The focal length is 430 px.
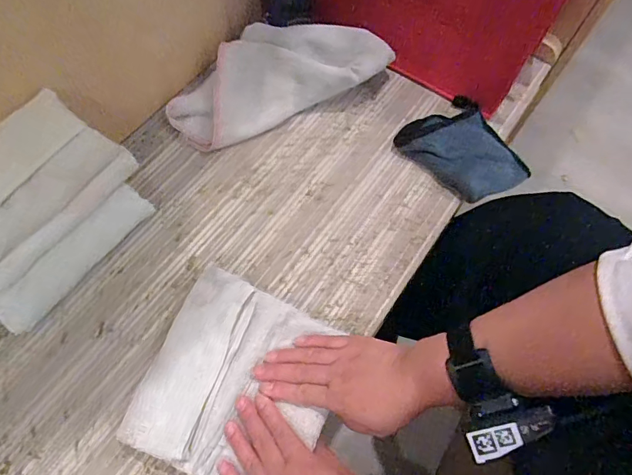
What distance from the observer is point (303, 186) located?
532mm

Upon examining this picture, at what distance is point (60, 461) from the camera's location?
40.1cm

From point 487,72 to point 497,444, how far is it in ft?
1.849

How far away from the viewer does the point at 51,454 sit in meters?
0.403

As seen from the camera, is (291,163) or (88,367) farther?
(291,163)

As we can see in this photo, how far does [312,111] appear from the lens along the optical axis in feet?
1.892

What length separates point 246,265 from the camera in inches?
19.12

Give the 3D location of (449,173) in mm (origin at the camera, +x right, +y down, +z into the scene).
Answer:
(167, -80, 539)

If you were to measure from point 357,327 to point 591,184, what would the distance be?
127.8 centimetres

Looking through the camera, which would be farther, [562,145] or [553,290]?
[562,145]

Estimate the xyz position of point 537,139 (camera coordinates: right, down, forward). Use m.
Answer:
(0.689, -0.307, 1.348)

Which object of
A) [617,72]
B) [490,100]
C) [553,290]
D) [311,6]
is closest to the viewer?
[553,290]

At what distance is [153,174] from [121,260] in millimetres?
116

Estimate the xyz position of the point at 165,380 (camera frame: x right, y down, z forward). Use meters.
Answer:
(-0.141, 0.134, 0.406)

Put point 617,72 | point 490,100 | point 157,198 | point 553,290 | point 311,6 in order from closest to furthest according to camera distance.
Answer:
point 553,290 → point 157,198 → point 311,6 → point 490,100 → point 617,72

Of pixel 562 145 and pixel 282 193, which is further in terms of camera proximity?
pixel 562 145

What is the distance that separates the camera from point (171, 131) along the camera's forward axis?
1.849 ft

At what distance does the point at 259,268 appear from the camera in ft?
1.588

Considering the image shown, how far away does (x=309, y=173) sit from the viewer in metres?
0.541

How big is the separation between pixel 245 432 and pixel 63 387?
0.192 meters

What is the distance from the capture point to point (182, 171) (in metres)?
0.539

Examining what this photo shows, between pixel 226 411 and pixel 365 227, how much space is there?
0.819ft

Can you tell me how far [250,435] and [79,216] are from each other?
265mm
